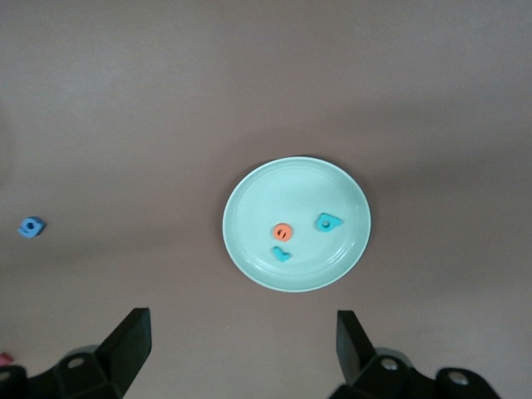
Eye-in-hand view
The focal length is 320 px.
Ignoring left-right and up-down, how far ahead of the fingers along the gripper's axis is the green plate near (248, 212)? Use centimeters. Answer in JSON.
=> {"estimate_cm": 28.4}
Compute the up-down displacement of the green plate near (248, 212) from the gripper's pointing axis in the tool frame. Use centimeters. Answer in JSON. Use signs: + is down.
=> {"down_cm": -1.1}
